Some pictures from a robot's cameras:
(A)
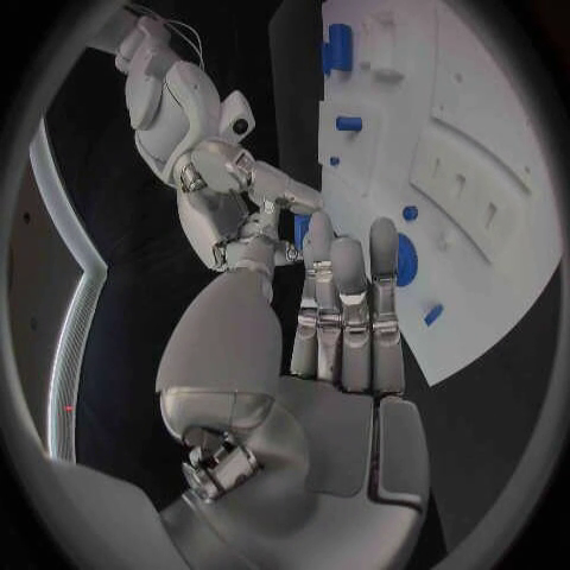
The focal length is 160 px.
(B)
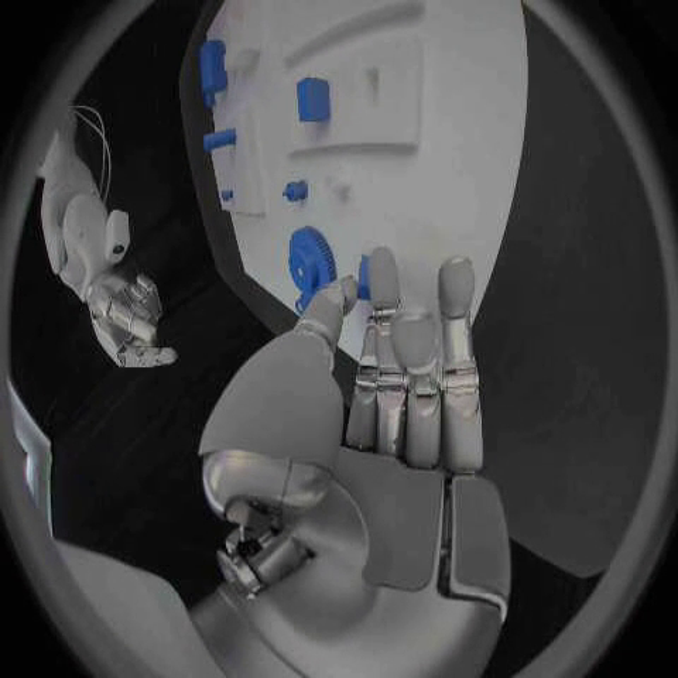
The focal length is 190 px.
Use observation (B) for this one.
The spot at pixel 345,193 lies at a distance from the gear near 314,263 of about 63 mm.
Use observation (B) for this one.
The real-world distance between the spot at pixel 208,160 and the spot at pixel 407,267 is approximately 455 mm.
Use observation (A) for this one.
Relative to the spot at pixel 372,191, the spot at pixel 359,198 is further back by 31 mm.
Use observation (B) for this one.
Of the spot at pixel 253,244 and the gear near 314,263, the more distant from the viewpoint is the spot at pixel 253,244.
